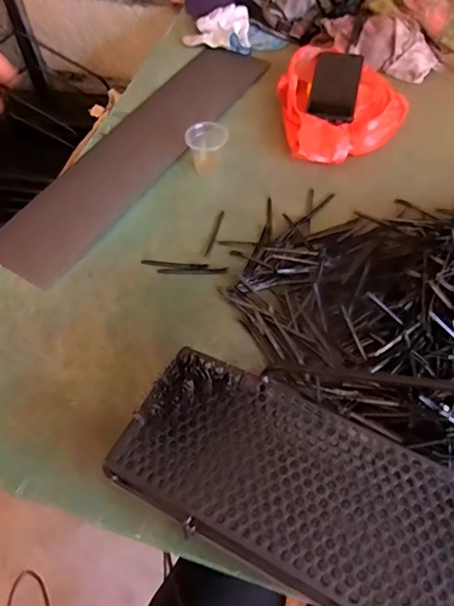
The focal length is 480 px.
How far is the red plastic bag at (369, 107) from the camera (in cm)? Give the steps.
Edge pixels: (279, 104), (409, 105)
Physical span ≈ 21.6 cm
Span in the image = √((409 − 279)² + (105 − 104)²) = 130 px
Distance from the camera = focal length × physical span ÷ span in the image = 480 × 21.6 ÷ 130 = 79.8 cm
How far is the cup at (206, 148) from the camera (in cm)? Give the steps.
Edge pixels: (206, 121), (206, 174)
Physical span ≈ 8.2 cm
Span in the image = 174 − 121 = 53 px
Distance from the camera = focal length × physical span ÷ span in the image = 480 × 8.2 ÷ 53 = 74.3 cm
